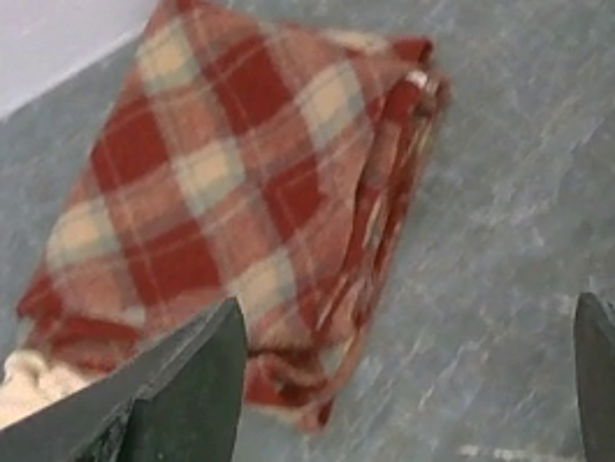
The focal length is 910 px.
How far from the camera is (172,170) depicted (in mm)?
580

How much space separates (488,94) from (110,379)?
0.481m

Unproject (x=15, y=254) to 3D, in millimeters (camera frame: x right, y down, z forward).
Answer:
(-190, 15, 625)

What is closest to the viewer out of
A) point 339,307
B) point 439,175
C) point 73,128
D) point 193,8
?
point 339,307

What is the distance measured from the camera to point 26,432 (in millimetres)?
97

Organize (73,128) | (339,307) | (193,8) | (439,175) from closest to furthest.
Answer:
(339,307) → (439,175) → (193,8) → (73,128)

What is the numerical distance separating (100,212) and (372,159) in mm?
179

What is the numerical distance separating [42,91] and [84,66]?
35 millimetres

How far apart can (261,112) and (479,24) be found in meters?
0.154

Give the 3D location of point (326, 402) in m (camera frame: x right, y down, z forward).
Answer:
(0.011, 0.095, 0.508)

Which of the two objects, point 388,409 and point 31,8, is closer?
point 388,409

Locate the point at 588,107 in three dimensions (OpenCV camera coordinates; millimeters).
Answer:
(172, -75, 539)

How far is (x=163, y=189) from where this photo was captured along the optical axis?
579mm

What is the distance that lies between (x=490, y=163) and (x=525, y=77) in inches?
2.47

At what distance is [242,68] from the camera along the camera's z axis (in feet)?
1.895

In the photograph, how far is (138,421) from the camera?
0.099m

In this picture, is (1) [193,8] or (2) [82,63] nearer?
(1) [193,8]

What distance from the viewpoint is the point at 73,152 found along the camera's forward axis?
0.642m

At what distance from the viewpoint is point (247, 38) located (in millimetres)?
578

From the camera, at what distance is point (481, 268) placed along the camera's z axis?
523 mm

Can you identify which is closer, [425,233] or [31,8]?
[425,233]

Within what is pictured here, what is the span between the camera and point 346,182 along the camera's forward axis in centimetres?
52.1

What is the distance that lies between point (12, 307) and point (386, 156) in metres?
0.265
